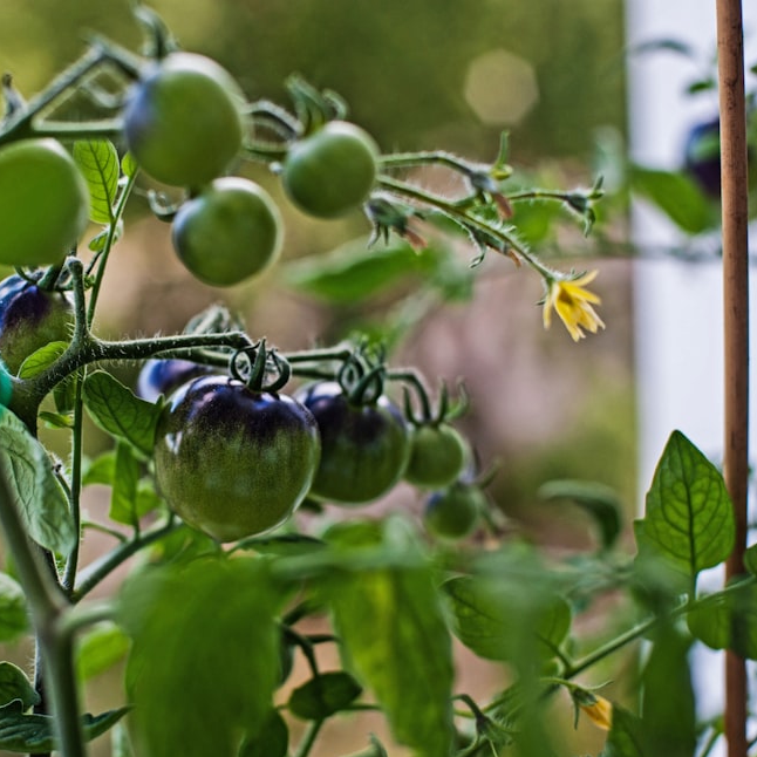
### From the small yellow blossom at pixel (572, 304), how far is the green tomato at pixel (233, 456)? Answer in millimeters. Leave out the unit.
135

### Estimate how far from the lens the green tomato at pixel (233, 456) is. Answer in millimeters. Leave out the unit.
512

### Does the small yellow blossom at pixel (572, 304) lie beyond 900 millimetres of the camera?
nope

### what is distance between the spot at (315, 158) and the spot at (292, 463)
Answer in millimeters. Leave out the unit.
116

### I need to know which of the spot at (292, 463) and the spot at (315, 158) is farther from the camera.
spot at (292, 463)

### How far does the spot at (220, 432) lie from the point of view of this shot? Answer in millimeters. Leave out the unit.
514

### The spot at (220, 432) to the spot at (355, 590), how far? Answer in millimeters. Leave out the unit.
123

